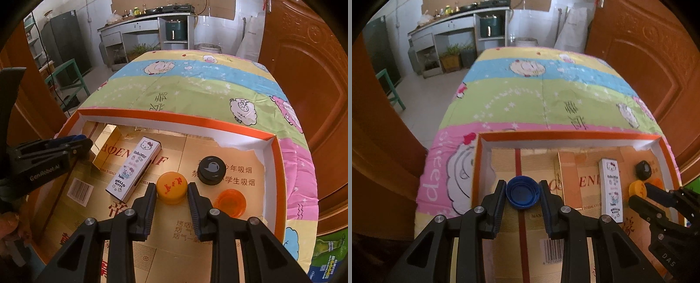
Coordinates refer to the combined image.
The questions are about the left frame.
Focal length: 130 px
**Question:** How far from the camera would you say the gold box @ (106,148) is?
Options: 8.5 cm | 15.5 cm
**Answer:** 15.5 cm

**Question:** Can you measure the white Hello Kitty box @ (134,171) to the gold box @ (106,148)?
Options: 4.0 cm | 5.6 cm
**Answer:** 5.6 cm

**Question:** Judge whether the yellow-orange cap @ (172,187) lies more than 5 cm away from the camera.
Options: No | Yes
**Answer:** Yes

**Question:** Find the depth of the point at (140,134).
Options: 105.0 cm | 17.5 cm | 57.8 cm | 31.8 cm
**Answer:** 17.5 cm

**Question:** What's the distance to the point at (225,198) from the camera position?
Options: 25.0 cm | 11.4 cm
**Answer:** 11.4 cm

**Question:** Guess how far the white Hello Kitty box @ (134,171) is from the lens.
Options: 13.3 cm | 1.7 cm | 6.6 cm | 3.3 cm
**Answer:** 13.3 cm

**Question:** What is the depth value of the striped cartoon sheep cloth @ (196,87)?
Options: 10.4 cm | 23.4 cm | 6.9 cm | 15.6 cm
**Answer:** 23.4 cm

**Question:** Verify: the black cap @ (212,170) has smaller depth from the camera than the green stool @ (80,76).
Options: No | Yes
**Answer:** Yes

